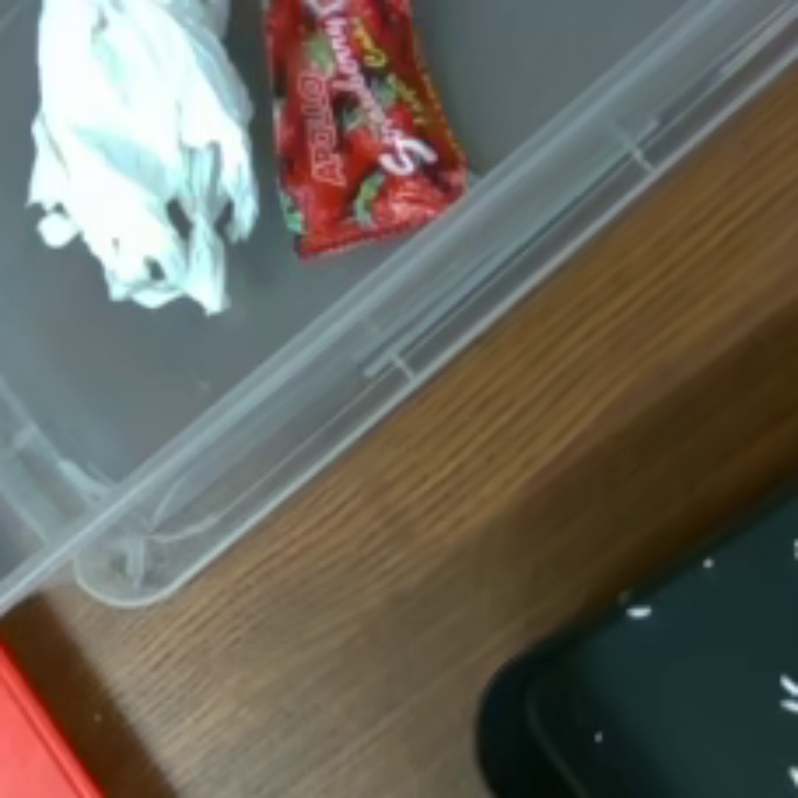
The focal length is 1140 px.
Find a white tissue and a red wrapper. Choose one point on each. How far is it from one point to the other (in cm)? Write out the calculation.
White tissue: pixel (141, 120), depth ≈ 31.7 cm
Red wrapper: pixel (376, 173), depth ≈ 30.2 cm
Offset in the image plane ≈ 6.7 cm
Depth offset = 31.7 − 30.2 = 1.5 cm
Distance = √(offset in the image plane² + depth offset²) = √(6.7² + 1.5²) = 6.9 cm
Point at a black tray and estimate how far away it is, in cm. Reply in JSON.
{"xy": [638, 736], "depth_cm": 30.6}
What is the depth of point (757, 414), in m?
0.299
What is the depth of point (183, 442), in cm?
23.9
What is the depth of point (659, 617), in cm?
30.4
